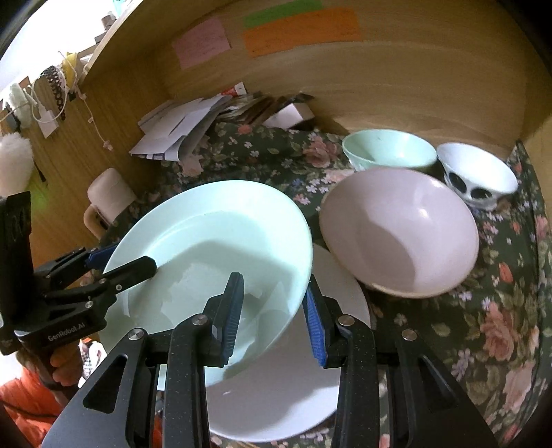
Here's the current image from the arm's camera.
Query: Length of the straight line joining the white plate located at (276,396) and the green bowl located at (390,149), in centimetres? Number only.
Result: 38
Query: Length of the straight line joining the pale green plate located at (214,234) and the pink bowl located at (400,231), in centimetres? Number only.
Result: 19
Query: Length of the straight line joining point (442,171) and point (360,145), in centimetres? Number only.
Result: 14
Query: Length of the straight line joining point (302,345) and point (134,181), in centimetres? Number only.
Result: 46
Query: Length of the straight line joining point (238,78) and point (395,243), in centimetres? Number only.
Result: 41
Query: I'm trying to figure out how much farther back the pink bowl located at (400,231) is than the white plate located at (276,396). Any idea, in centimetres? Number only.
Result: 7
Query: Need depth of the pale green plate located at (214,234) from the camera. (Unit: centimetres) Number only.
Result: 17
